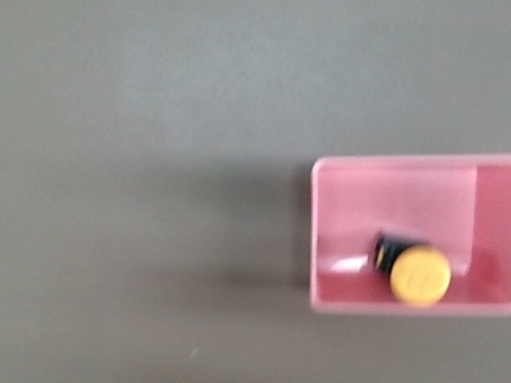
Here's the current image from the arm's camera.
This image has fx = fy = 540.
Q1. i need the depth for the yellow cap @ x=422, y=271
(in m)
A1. Approximately 0.367 m

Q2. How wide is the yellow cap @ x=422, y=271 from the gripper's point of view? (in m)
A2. Approximately 0.040 m

